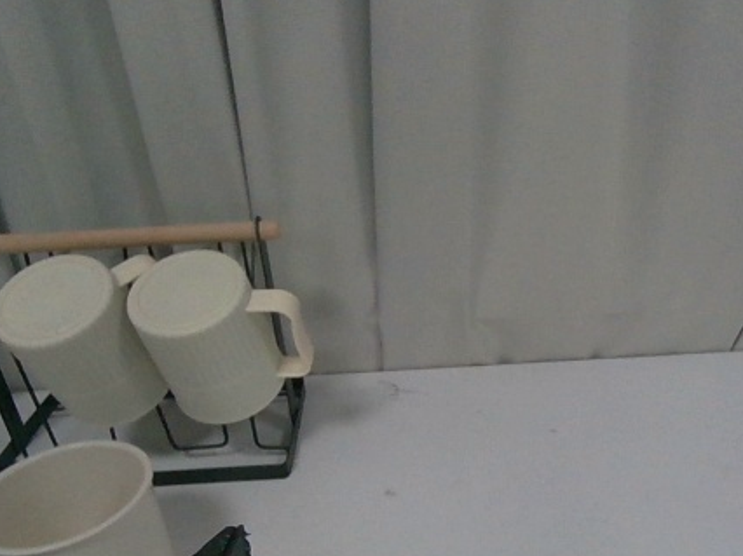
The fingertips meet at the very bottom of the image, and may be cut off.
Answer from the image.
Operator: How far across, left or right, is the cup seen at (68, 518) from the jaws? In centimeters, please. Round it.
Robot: left 24
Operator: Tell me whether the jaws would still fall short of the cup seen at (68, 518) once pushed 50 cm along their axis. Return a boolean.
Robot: False
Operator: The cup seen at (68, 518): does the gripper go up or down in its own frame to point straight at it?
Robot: down
